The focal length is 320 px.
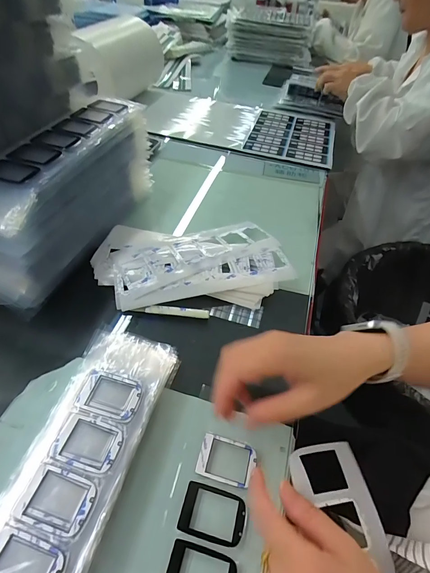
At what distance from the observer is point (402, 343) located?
0.289 m

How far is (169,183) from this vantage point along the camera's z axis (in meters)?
0.596

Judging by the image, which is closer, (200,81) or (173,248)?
(173,248)

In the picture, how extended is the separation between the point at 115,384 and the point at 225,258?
221mm

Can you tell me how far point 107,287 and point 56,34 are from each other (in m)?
0.344

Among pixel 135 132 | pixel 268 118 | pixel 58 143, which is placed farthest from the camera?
pixel 268 118

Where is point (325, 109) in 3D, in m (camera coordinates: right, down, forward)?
(0.314, -0.502, 0.906)

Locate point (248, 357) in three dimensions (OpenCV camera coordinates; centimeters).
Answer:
(2.6, 5.6, 25.1)

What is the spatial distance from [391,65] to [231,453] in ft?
4.471

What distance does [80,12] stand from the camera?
1.346 metres

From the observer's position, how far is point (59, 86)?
45.0 cm

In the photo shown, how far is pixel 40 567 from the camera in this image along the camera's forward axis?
0.206 m

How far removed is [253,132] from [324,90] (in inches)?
11.54

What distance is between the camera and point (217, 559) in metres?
0.241

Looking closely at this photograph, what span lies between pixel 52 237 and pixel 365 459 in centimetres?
53.1

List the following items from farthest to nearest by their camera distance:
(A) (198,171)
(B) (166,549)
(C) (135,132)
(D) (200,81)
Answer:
(D) (200,81) → (A) (198,171) → (C) (135,132) → (B) (166,549)

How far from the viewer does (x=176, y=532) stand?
0.251m

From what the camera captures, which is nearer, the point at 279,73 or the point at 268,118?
the point at 268,118

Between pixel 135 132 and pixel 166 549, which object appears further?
pixel 135 132

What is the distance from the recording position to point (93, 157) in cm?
40.3

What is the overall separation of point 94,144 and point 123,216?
5.28 inches

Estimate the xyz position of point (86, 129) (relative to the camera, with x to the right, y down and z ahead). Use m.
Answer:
(-0.165, -0.201, 0.409)

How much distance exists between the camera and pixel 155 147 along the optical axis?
66.6cm
